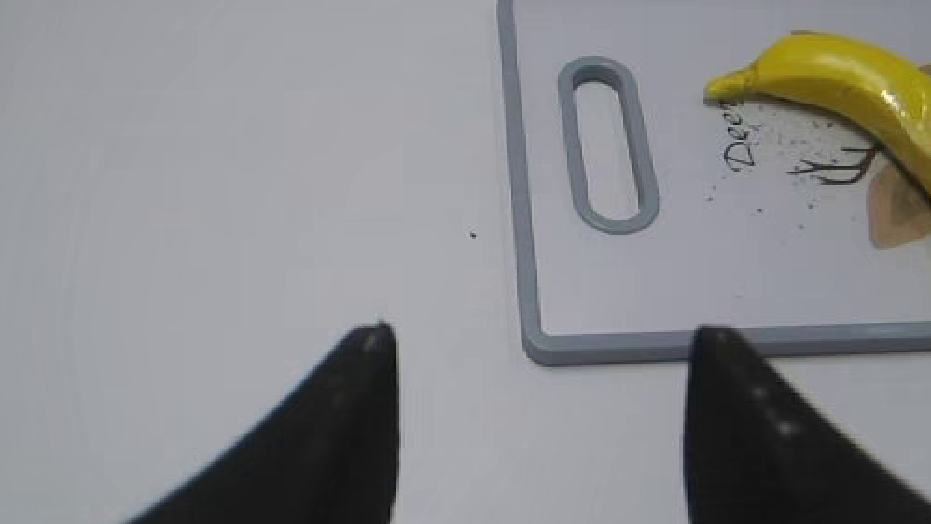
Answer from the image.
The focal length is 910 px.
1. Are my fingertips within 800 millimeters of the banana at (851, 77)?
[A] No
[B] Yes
B
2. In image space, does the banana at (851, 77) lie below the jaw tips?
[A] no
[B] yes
A
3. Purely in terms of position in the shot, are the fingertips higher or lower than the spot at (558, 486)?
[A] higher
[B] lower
A
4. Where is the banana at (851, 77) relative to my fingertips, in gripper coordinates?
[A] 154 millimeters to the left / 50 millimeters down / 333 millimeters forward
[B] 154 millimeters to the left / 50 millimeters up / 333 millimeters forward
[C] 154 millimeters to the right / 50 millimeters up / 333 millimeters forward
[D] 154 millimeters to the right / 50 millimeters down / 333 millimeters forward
D
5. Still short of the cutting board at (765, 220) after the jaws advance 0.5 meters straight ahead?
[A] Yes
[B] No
B
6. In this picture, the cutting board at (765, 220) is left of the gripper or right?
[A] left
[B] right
B
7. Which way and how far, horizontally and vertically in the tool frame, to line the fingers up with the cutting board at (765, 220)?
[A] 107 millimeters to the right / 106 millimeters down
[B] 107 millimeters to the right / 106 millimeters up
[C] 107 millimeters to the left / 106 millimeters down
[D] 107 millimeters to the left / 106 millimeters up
A
